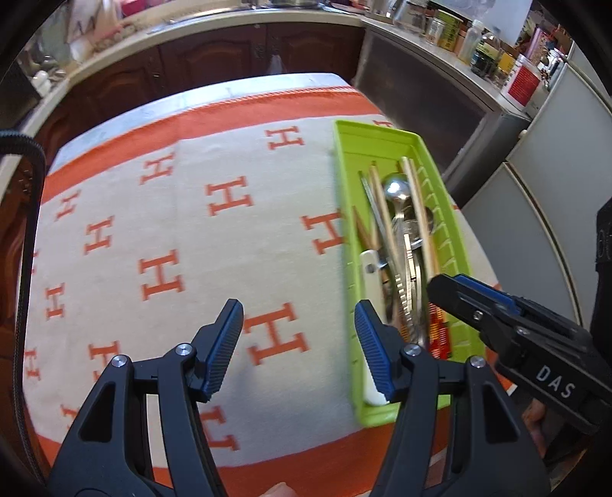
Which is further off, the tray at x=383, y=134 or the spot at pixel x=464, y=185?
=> The spot at pixel x=464, y=185
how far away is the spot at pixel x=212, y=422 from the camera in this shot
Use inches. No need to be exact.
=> Approximately 5 in
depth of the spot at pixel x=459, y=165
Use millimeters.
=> Approximately 512 mm
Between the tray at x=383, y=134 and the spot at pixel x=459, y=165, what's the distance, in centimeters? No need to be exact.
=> Approximately 42 cm
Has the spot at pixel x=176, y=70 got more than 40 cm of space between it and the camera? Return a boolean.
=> True
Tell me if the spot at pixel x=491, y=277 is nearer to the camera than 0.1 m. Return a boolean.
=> False
